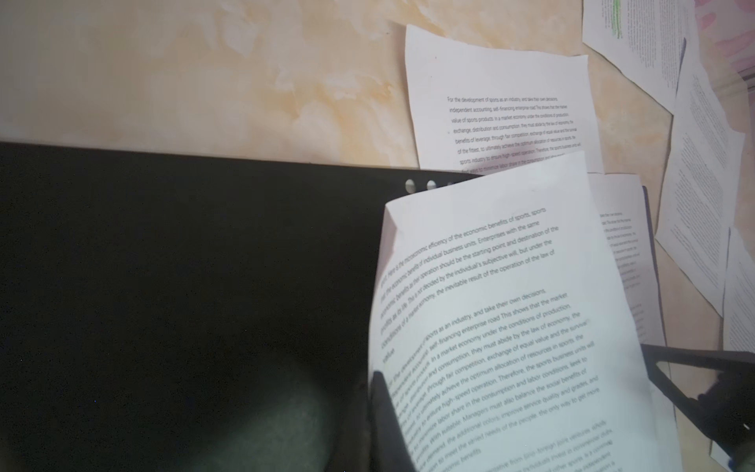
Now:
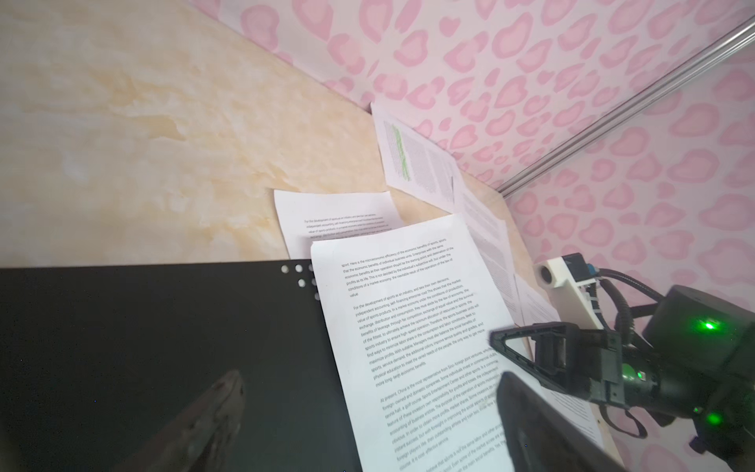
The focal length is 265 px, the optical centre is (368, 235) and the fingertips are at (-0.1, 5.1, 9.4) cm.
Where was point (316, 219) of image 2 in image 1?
[466, 96]
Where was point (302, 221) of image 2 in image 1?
[443, 98]
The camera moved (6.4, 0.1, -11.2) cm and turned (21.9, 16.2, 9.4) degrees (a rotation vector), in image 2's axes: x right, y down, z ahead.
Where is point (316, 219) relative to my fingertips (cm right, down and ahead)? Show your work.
Match in image 1: (466, 96)
Lens distortion: small
Corrected for the turn = (466, 96) rotated by (-21.9, -16.2, -9.4) degrees = (368, 206)
Shift in x = 368 − 316 = 52 px
Pixels from centre = 368 − 368 = 0 px
Depth = (focal length × move right − pixels from centre × move ahead) ÷ shift = (265 × 6.4 − 0 × (-11.2)) ÷ 52 = (1696 − 0) ÷ 52 = 1696 ÷ 52 = 32.6 cm
Right of the camera = (x − centre x) × depth ÷ focal length = (316 − 368) × 32.6 ÷ 265 = -6.4 cm
Down from the camera = (y − centre y) × depth ÷ focal length = (219 − 235) × 32.6 ÷ 265 = -2.0 cm
From the fingertips = (right, down, depth) − fingertips = (-6.4, -2.0, 32.6) − (-0.1, 5.1, 9.4) = (-6.3, -7.1, 23.2) cm
Between the fingers? no
